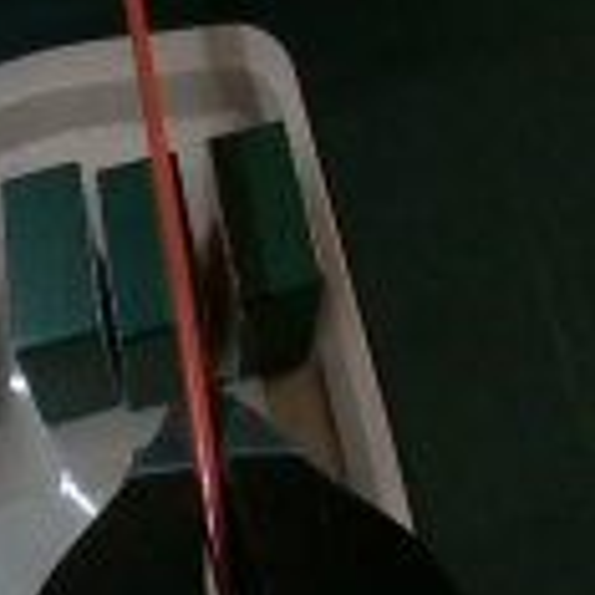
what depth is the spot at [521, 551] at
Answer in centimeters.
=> 24.0 cm.
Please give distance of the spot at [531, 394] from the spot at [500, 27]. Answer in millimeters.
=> 105 mm.
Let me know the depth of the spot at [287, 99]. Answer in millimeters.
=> 269 mm.
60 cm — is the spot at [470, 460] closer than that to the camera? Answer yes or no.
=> Yes.
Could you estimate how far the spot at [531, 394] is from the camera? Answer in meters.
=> 0.256 m.
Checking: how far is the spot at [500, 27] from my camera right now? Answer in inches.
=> 11.8 in.
